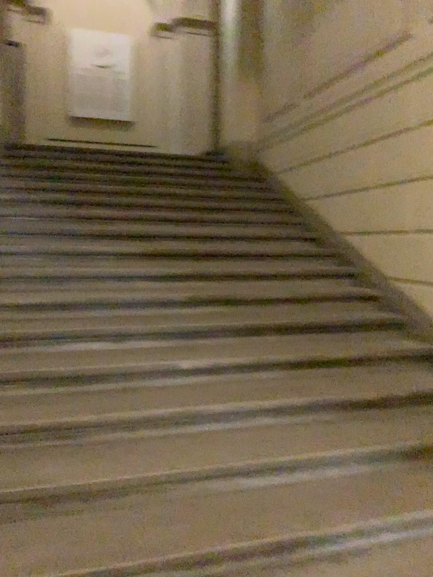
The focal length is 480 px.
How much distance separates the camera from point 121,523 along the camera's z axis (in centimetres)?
179

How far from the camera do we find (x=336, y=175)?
4.27 meters

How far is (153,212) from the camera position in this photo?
4.32 m

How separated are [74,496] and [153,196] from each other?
126 inches

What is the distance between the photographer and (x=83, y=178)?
4.84m

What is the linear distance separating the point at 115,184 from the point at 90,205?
0.53 metres

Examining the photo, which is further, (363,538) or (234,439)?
(234,439)

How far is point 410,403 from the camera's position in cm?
261

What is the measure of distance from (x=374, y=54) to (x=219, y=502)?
3478mm

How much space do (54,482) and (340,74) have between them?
393cm

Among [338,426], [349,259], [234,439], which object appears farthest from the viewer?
[349,259]

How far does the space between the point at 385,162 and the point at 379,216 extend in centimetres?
40

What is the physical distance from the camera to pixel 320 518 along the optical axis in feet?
6.16

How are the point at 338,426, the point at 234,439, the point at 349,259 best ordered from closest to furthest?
the point at 234,439, the point at 338,426, the point at 349,259

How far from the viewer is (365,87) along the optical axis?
12.7 ft

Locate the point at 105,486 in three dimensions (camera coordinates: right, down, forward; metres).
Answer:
(-0.44, 0.79, 1.90)

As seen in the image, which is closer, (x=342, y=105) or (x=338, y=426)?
(x=338, y=426)

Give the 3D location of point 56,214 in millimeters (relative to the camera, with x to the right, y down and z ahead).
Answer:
(-1375, -621, 4125)

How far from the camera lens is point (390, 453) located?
2.27 meters

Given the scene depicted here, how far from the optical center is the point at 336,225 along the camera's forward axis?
14.0ft

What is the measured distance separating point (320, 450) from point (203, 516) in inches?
25.4

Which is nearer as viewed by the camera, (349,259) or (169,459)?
(169,459)

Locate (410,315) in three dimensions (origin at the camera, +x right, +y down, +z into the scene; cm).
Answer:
(130, 19, 325)
